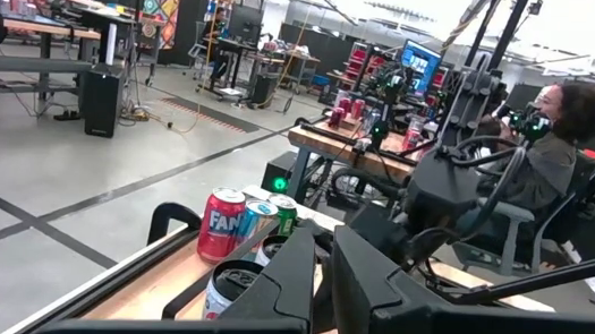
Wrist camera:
| the person at pixel 562,135 distance from lens | 1727 mm |
| depth to pixel 481,75 | 541 mm |
| pixel 99,144 depth (from camera) | 3282 mm |
| pixel 457,87 z distance from camera | 550 mm |
| camera range to pixel 219,205 | 598 mm |
| farther from viewpoint pixel 273,310 vs pixel 146,150 | Pixel 146,150 |
| pixel 481,75 distance from the person at pixel 562,135 | 1519 mm |
| camera-to-pixel 28,119 distance | 3336 mm |
